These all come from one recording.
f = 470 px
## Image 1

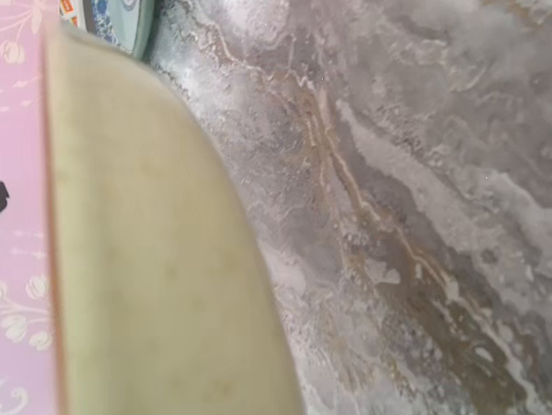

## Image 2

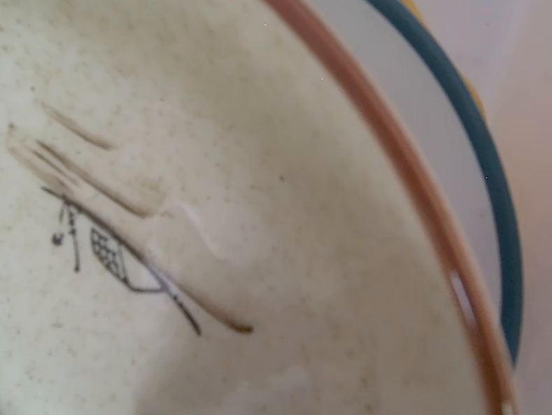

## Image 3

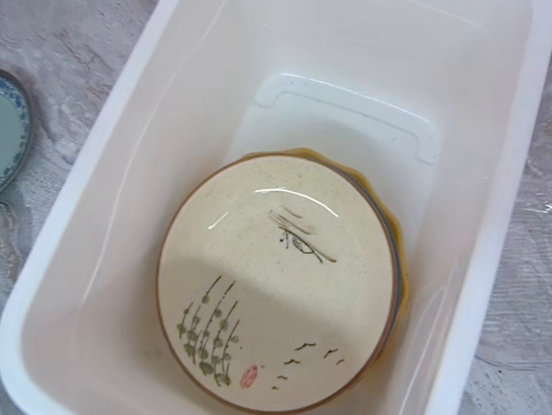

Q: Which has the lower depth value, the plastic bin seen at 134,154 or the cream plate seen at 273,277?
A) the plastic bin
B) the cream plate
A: A
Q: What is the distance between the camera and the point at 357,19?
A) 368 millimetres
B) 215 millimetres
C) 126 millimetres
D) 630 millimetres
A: A
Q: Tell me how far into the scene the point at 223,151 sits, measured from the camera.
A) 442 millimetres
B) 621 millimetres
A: A
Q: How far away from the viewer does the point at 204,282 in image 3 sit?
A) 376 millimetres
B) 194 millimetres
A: A
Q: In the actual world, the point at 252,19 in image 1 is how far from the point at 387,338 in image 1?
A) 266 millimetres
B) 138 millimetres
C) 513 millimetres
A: B
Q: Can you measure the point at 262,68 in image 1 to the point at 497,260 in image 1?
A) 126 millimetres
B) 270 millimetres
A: A
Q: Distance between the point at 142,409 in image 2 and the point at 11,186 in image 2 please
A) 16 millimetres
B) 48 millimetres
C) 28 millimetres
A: B
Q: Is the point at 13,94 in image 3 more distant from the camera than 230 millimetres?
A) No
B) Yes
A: B
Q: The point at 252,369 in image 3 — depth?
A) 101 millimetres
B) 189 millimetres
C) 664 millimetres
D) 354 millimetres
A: D
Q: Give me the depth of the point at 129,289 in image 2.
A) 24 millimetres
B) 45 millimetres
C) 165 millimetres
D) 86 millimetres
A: D
